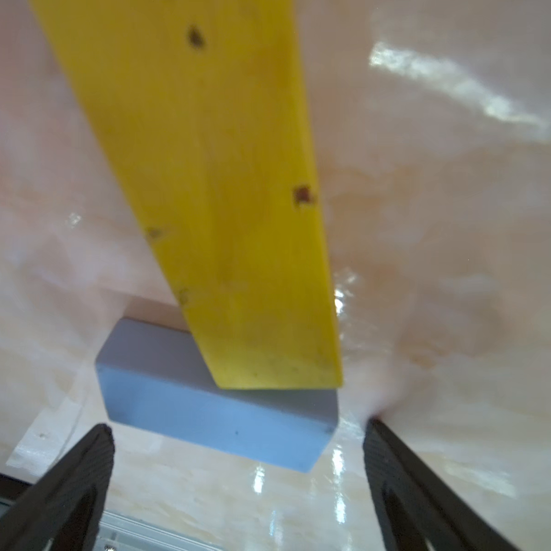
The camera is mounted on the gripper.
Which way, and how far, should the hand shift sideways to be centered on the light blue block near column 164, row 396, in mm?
19 to the left

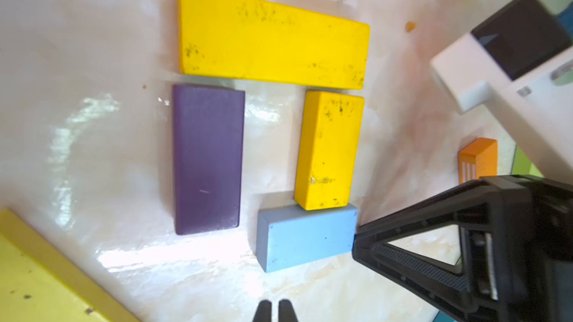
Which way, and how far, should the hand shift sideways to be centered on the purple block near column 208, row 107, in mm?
28 to the left

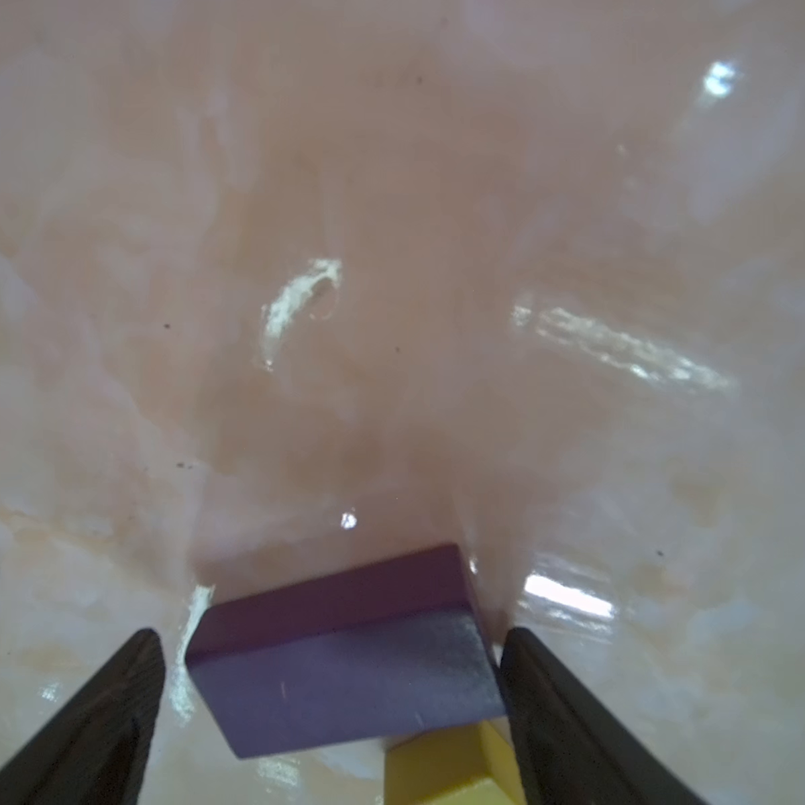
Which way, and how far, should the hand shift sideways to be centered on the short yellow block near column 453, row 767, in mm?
26 to the right

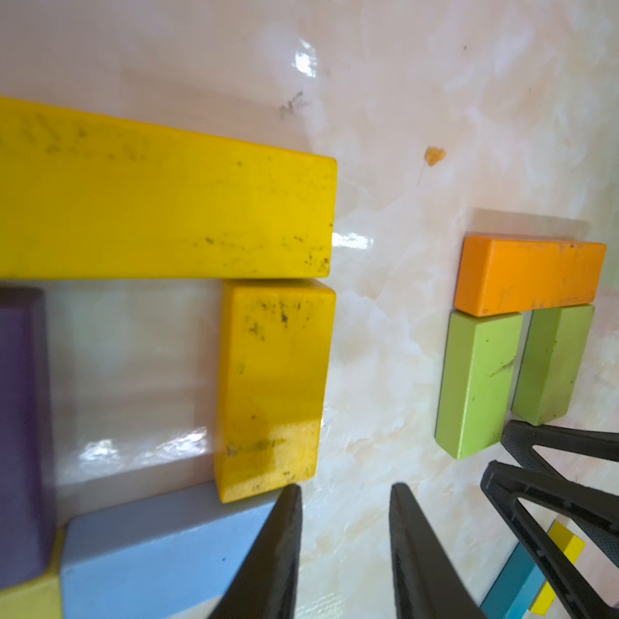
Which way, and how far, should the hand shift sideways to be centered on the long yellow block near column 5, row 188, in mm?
60 to the left

